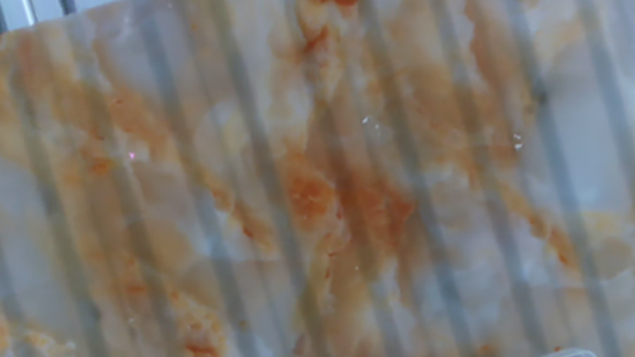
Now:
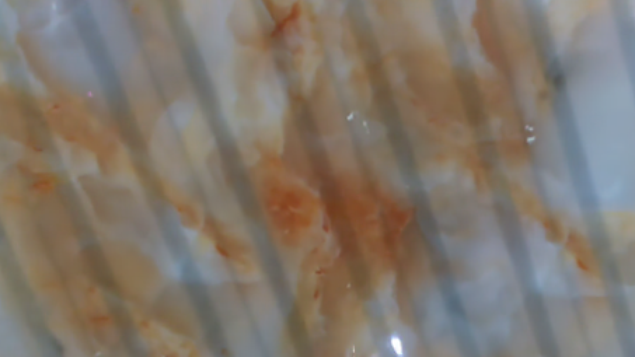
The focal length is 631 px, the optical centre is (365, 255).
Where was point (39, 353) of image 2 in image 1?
[80, 316]
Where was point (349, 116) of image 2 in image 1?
[364, 120]
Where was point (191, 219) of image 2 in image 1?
[223, 202]
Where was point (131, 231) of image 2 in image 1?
[170, 211]
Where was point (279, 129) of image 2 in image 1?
[304, 129]
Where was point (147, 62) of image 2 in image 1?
[197, 69]
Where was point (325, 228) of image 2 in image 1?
[339, 216]
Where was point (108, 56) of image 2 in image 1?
[165, 63]
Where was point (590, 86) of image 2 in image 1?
[569, 104]
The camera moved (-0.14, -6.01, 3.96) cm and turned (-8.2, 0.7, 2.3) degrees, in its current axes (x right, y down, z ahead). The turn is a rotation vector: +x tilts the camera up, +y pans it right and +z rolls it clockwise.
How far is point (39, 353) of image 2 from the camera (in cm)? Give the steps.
Match in image 1: (80, 316)
Lens distortion: small
Without the rotation = (80, 316) rotated by (8.2, -0.7, -2.3) degrees = (73, 237)
Parallax in y = 237 - 353 = -116 px
Pixels from centre = 237 - 255 = -18 px
Depth = (focal length · move down - pixels from centre · move ahead) / parallax = (631 · (-6.01) - (-18) · 3.96) / (-116) = (-3792.31 - (-71.28)) / (-116) = -3721.03 / (-116) = 32.1 cm
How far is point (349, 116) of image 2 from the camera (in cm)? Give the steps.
Match in image 1: (364, 120)
Lens distortion: small
Without the rotation = (364, 120) rotated by (8.2, -0.7, -2.3) degrees = (349, 22)
Parallax in y = 22 - 116 = -94 px
Pixels from centre = 22 - 255 = -233 px
Depth = (focal length · move down - pixels from centre · move ahead) / parallax = (631 · (-6.01) - (-233) · 3.96) / (-94) = (-3792.31 - (-922.68)) / (-94) = -2869.63 / (-94) = 30.5 cm
